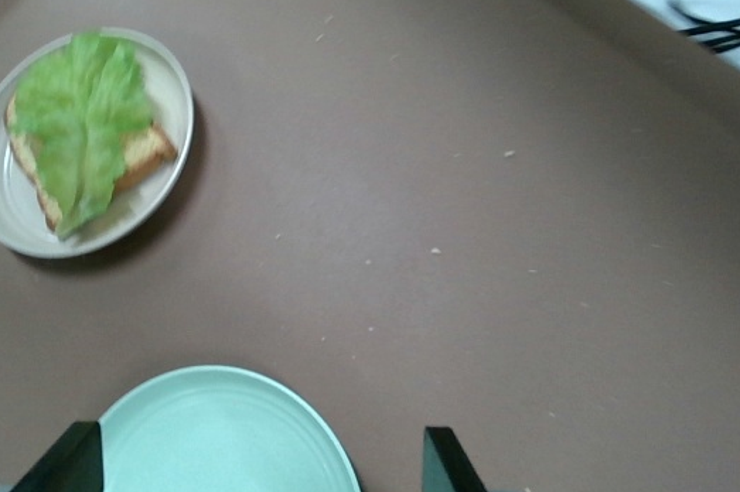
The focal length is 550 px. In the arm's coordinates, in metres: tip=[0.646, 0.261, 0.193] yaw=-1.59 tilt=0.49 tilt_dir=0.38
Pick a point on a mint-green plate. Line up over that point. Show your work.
Mint-green plate: pixel (232, 482)
Where the gripper would land: (348, 430)
Offset right in the picture: about -0.075 m
Offset up in the picture: about -0.030 m
Picture right, in the arm's axes = (cos(yaw), sin(yaw)) = (cos(-1.59), sin(-1.59)) = (-0.019, -1.000)
Picture up, in the arm's axes = (-sin(yaw), cos(yaw)) = (1.000, -0.019)
Move = offset right * picture right + offset up * picture up = -0.075 * (-0.019, -1.000) + (-0.030) * (1.000, -0.019) = (-0.029, 0.076) m
Target = tip + move = (0.646, 0.261) + (-0.029, 0.076) = (0.617, 0.337) m
Distance to move = sqrt((-0.029)^2 + 0.076^2) = 0.081 m
Lined up to begin with (within 0.02 m)? 0.081 >= 0.02, so no
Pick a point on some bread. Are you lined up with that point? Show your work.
Bread: pixel (150, 150)
Where the gripper would land: (348, 430)
Offset right in the picture: about -0.142 m
Offset up in the picture: about 0.206 m
Picture right, in the arm's axes = (cos(yaw), sin(yaw)) = (cos(-1.59), sin(-1.59)) = (-0.019, -1.000)
Picture up, in the arm's axes = (-sin(yaw), cos(yaw)) = (1.000, -0.019)
Move = offset right * picture right + offset up * picture up = -0.142 * (-0.019, -1.000) + 0.206 * (1.000, -0.019) = (0.209, 0.138) m
Target = tip + move = (0.646, 0.261) + (0.209, 0.138) = (0.855, 0.399) m
Distance to move = sqrt(0.209^2 + 0.138^2) = 0.250 m
Lined up (within 0.02 m)? 0.250 >= 0.02, so no
